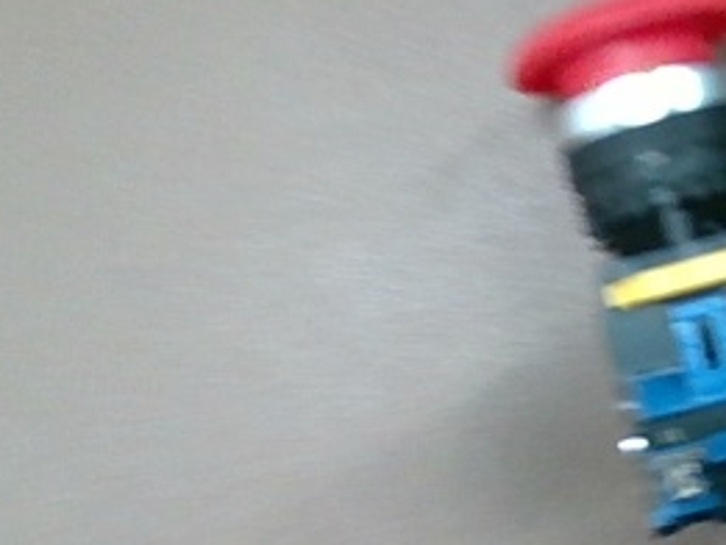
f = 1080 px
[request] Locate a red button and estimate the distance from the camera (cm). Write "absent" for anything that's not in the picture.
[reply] x=682, y=246, 14.7 cm
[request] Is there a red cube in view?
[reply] No.
